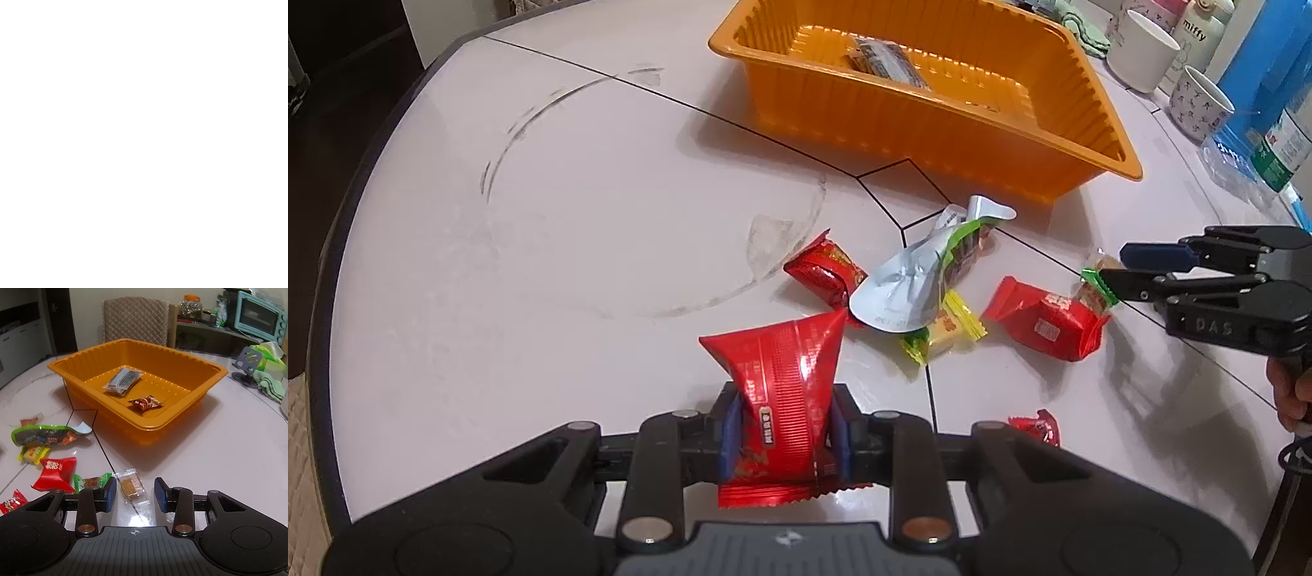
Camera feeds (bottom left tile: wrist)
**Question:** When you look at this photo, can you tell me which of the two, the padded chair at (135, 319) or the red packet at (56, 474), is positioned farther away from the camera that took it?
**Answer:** The padded chair is further away.

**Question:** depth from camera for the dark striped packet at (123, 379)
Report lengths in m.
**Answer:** The camera is 0.294 meters from the dark striped packet at (123, 379).

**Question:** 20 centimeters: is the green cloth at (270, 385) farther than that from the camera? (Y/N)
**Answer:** Y.

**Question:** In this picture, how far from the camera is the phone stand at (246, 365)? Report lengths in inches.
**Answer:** Roughly 13.4 inches from the viewpoint.

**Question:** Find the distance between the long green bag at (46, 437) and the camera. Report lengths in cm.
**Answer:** 19.3 centimeters from the camera.

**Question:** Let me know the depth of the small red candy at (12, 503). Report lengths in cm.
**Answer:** Somewhere near 12.8 centimeters.

